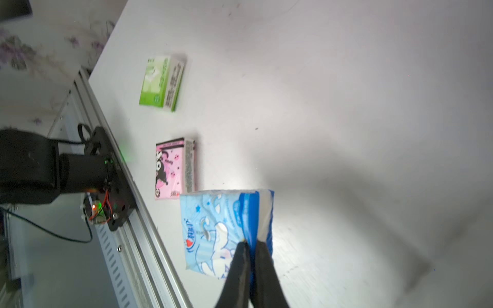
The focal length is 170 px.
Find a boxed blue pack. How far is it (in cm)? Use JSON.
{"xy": [225, 217], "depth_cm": 10.2}
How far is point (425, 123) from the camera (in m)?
0.14
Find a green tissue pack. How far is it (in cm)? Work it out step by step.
Pixel: (165, 67)
Edges: (144, 78), (179, 85)
Size in the image = sqrt((179 - 144)^2 + (85 - 78)^2) = 36 px
Real size: about 5.3 cm
Distance from the camera = focal length * real size / size in the image = 170 * 5.3 / 36 = 25.0 cm
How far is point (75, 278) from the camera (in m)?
0.34
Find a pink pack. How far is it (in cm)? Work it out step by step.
Pixel: (175, 152)
Edges: (156, 168), (194, 168)
Size in the image = 194 - 156 = 38 px
Real size: about 4.9 cm
Distance from the camera = focal length * real size / size in the image = 170 * 4.9 / 38 = 21.9 cm
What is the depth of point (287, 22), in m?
0.20
